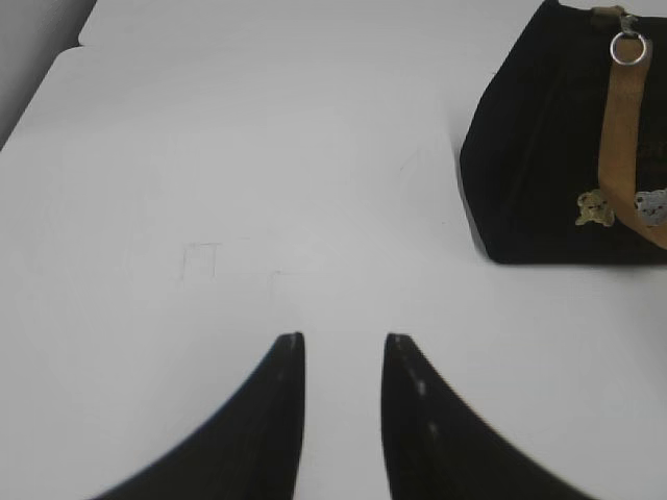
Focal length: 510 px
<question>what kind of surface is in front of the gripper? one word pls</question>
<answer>Table</answer>
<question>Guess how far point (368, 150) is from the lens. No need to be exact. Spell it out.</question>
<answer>twenty-two inches</answer>
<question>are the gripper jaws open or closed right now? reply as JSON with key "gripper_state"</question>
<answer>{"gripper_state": "open"}</answer>
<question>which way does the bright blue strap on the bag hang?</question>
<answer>The strap isn't blue, it's tan, and it hangs down over the side of the bag.</answer>
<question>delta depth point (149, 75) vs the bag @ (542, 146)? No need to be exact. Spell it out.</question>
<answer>ten inches</answer>
